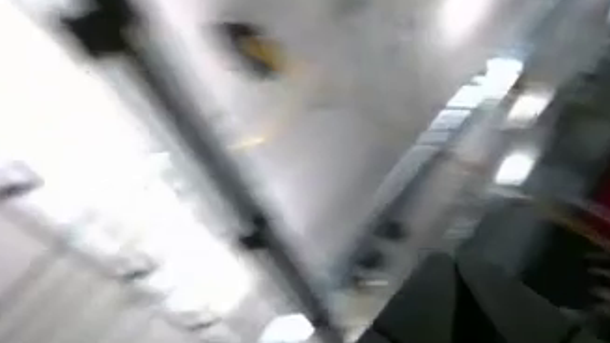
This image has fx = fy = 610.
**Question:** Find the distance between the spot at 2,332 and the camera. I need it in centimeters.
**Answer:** Depth: 268.2 centimeters.

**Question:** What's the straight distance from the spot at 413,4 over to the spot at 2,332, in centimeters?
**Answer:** That's roughly 251.9 centimeters.

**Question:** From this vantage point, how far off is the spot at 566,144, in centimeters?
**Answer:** That's 372.6 centimeters.

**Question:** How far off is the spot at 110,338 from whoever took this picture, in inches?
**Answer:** Looks like 121.5 inches.

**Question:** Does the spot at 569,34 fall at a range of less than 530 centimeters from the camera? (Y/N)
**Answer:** Y

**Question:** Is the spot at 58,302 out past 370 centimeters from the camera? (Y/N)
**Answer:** N

